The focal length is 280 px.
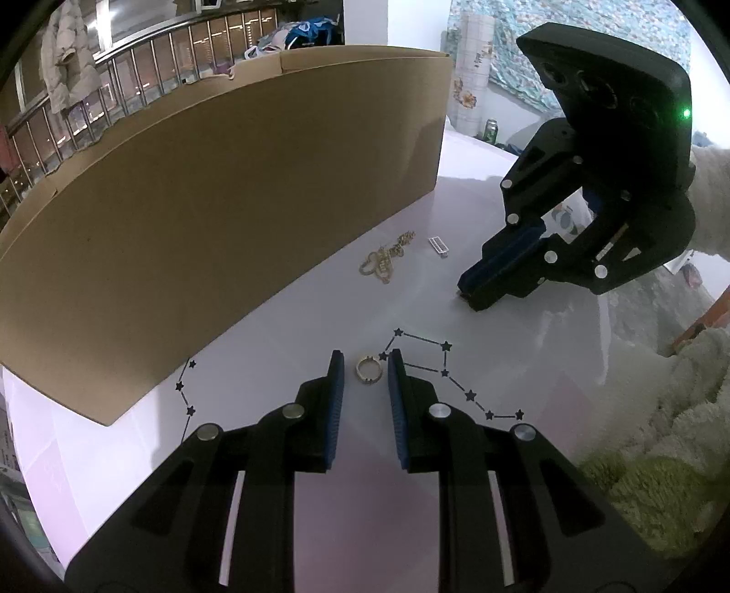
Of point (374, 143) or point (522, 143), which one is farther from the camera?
point (522, 143)

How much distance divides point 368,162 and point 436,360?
0.361 ft

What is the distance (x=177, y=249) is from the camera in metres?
0.09

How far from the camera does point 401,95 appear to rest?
0.12 meters

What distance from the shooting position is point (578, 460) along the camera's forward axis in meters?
0.09

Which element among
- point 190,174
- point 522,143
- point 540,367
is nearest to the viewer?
point 190,174

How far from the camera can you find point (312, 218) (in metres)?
0.14

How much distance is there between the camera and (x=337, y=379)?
10.3 centimetres

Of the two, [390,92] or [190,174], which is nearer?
[190,174]

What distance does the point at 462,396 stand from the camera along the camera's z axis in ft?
0.40

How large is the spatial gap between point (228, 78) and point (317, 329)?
0.27 meters

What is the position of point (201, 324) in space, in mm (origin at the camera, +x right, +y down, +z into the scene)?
(-83, 17, 122)

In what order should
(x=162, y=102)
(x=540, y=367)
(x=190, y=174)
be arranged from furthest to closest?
1. (x=162, y=102)
2. (x=540, y=367)
3. (x=190, y=174)

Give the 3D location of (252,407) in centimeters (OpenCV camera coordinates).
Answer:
(-5.5, 5.6, 11.8)

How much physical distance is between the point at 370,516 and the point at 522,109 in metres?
1.71

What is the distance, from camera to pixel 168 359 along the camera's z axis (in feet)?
0.38

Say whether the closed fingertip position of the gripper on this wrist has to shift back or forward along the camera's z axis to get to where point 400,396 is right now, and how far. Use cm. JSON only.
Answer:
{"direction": "back", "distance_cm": 3.8}

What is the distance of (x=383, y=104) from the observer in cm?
11.8

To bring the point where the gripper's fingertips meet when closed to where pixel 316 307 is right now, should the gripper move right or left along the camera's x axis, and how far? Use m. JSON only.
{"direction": "left", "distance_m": 0.027}

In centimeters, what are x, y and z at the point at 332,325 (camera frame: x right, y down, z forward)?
(-1.8, 1.8, 14.6)

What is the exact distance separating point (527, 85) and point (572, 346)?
1.58 m

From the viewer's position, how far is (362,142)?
0.420 ft

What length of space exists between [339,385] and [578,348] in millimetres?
145

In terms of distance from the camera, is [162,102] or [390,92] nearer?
[390,92]

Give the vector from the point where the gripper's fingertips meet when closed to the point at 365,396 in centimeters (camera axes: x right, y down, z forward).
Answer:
(-0.1, 1.5, -0.6)

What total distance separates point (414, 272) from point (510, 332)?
6.8 centimetres

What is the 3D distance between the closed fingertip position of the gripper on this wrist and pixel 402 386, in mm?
36
